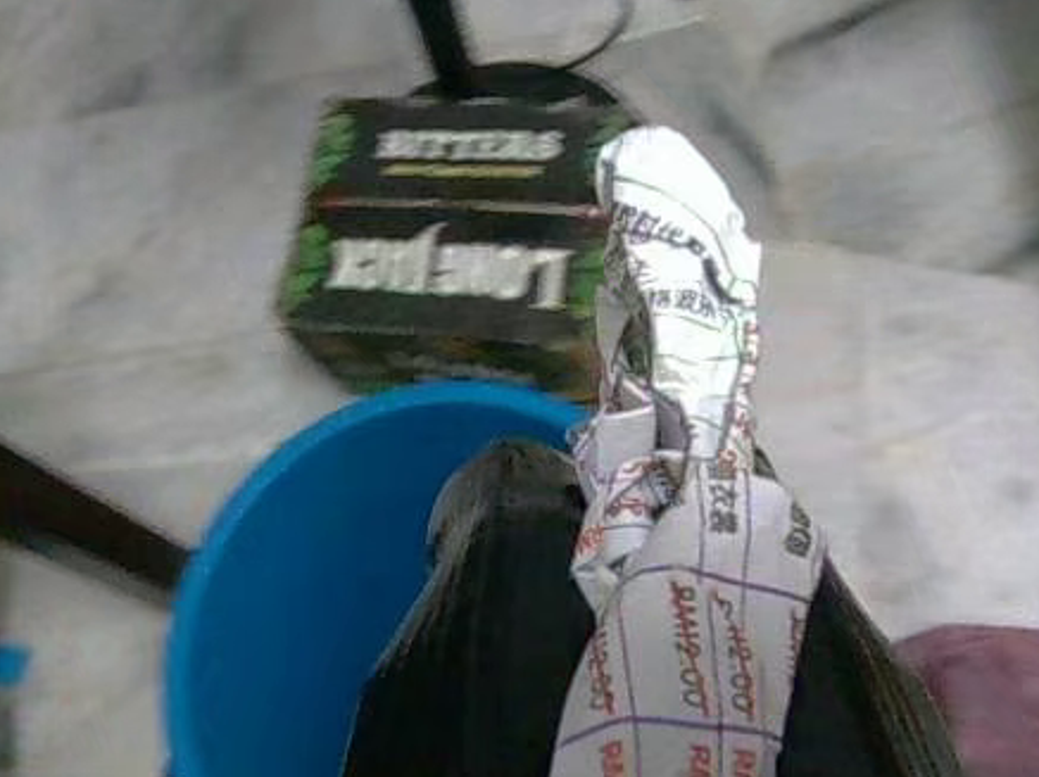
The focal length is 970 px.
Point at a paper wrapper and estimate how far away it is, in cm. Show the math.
Position in the image: (700, 559)
Endpoints: (576, 552), (817, 579)
Apparent size = sqrt((817 - 576)^2 + (579 - 552)^2) = 243 px
True size: about 1.6 cm
Distance from the camera = focal length * true size / apparent size = 970 * 1.6 / 243 = 6.4 cm
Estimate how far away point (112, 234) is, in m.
0.874
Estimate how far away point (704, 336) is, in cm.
7.4
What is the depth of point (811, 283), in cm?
75.8
